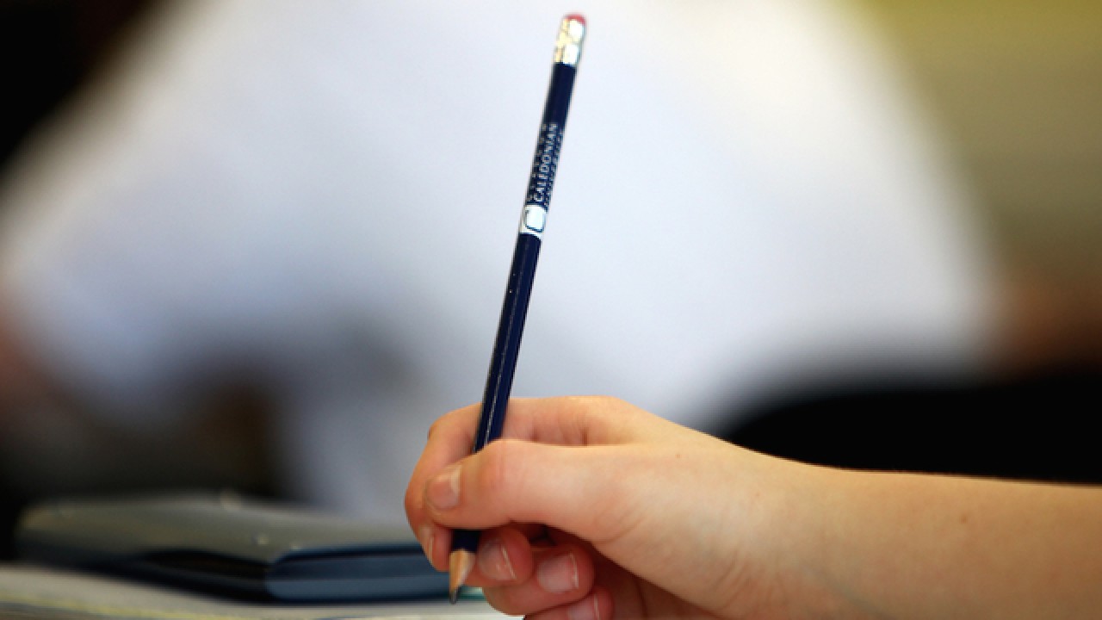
Along the camera's viewing axis, the pencil at pixel (523,270) is 33.2 cm out.
Width-wise, the pencil at pixel (523,270) comes in at 0.7 cm.
The estimated length of the pencil at pixel (523,270) is 17.8 cm.
